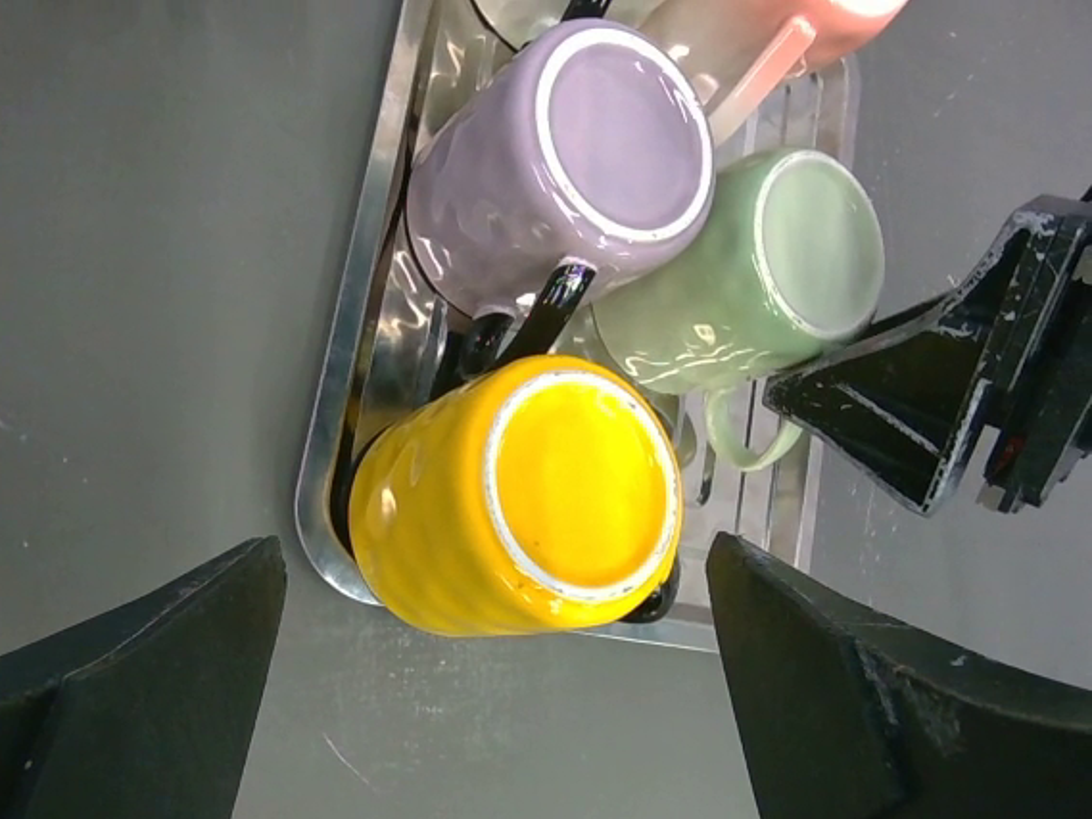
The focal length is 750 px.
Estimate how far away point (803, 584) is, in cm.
11.4
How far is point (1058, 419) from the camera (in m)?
0.21
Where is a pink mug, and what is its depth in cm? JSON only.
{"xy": [735, 46], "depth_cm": 31.4}
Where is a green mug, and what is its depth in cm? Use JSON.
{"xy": [778, 280], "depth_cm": 26.4}
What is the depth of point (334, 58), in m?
0.29
